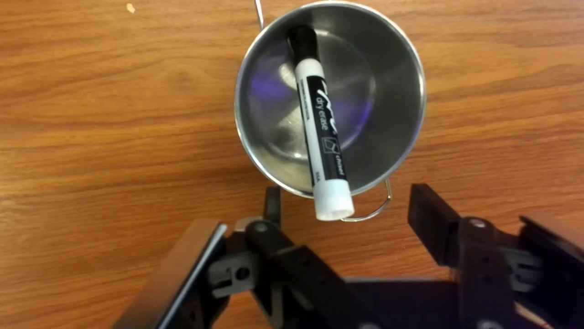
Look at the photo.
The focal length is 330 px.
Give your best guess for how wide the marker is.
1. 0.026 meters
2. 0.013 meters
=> 2
